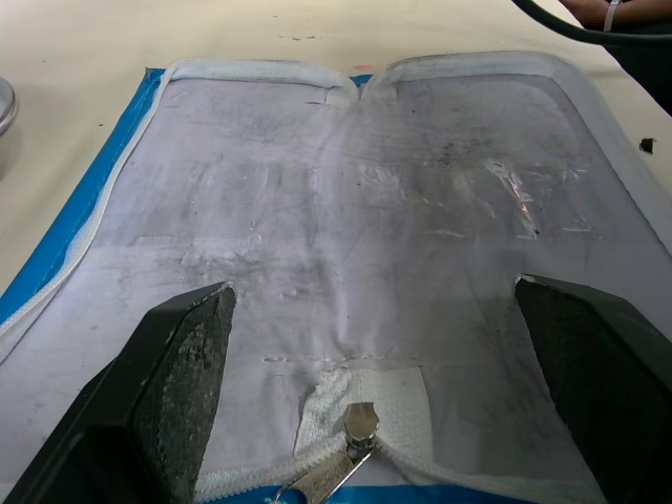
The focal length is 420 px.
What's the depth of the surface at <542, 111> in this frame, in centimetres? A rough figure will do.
16 centimetres.
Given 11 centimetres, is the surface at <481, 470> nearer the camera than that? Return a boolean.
True
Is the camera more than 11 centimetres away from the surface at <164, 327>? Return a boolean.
False
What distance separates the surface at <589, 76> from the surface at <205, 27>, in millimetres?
204 millimetres.
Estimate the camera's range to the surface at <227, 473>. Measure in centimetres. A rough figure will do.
8 centimetres.
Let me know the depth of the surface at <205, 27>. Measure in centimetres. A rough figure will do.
24 centimetres.
